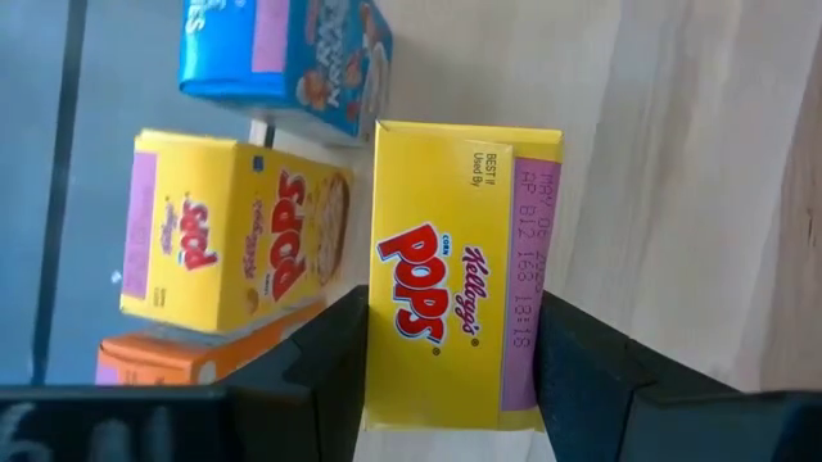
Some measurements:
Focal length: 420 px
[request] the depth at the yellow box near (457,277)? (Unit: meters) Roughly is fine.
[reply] 0.09m
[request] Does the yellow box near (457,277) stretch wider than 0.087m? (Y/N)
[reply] N
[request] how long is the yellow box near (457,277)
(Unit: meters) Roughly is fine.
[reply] 0.07m
